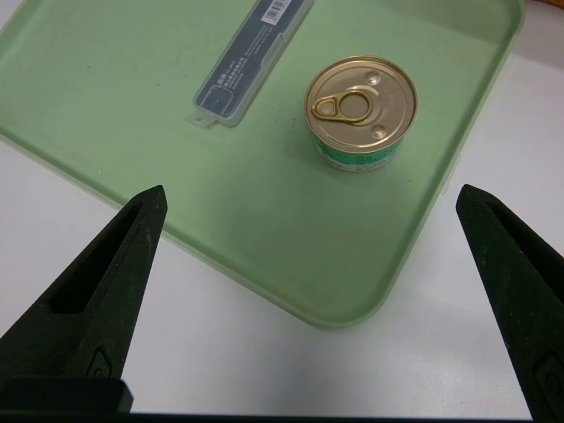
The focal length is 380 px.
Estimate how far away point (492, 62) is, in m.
0.259
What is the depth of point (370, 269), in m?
0.238
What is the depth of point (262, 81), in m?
0.284
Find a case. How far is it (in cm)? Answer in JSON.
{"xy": [250, 59], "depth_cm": 27.4}
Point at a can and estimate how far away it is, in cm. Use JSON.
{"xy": [360, 111], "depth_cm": 22.9}
